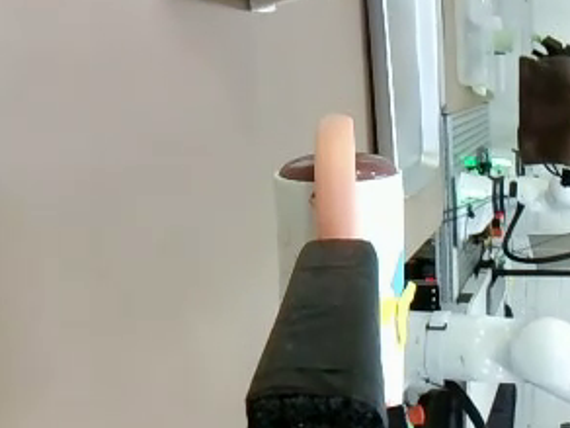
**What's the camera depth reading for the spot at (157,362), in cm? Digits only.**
44.1

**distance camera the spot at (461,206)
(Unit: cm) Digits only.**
230.0

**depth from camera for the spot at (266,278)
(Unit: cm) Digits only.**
58.9

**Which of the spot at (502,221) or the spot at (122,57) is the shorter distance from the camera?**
spot at (122,57)

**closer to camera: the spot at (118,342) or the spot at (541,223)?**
spot at (118,342)

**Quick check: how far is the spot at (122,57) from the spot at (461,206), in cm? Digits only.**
201.6

